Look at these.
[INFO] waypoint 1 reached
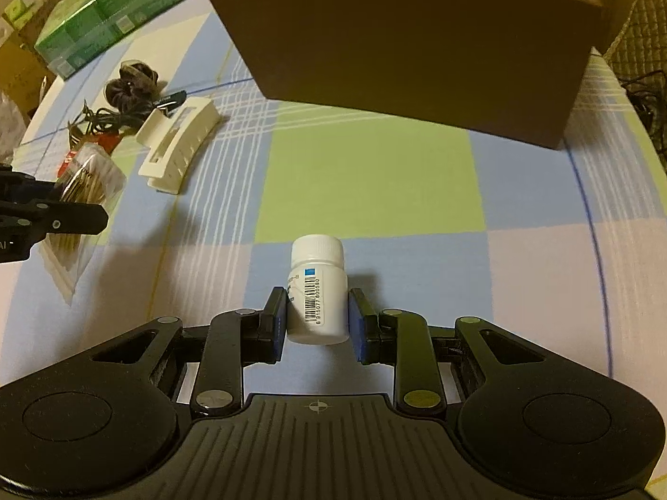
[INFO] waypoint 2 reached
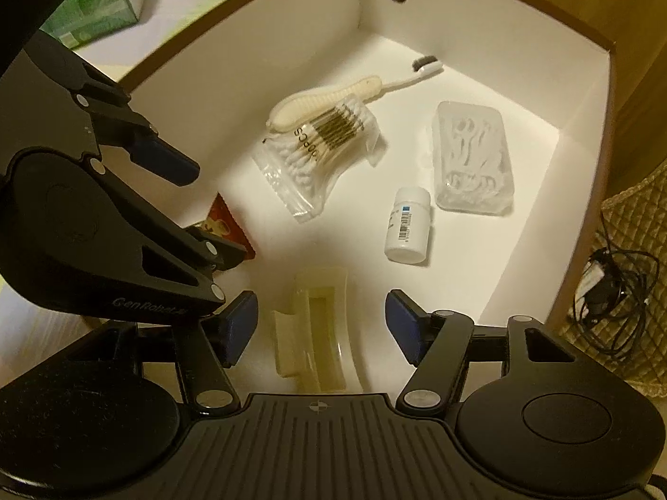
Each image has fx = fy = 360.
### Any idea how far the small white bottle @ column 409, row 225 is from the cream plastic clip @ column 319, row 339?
0.089 m

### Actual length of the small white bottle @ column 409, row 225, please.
0.052 m

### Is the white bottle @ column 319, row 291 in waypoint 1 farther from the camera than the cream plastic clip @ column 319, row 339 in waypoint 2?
nope

